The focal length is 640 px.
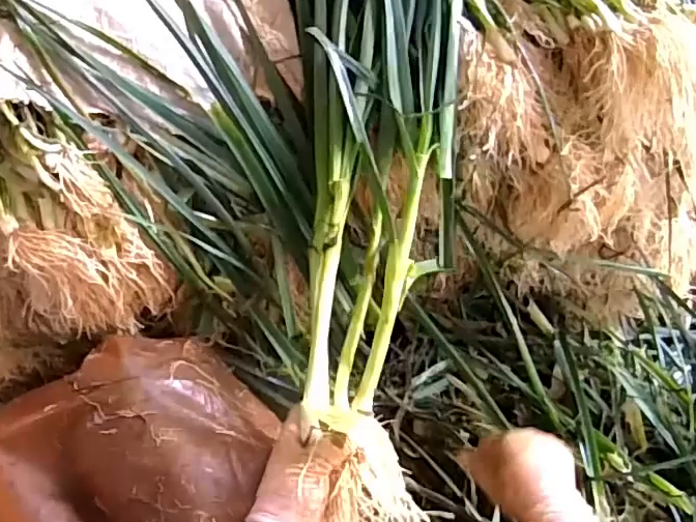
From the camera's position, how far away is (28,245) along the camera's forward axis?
0.474 meters

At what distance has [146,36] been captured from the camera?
0.551m

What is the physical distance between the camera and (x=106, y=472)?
0.478 meters

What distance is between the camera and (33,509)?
477 mm

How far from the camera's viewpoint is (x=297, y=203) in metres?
0.571

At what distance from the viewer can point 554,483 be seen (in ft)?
1.699

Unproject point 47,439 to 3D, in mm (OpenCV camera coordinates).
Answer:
(-258, 149, 489)

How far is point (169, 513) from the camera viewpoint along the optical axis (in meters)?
0.463

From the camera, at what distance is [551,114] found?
0.575 metres

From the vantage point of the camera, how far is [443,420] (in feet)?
2.463
